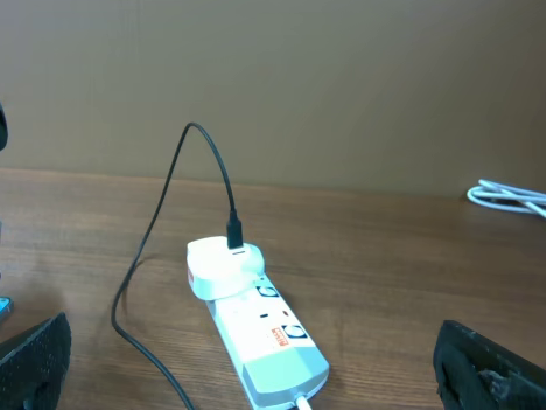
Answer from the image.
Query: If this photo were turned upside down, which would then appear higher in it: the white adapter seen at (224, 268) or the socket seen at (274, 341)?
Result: the socket
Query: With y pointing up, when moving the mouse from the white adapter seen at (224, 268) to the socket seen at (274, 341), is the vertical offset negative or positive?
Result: negative
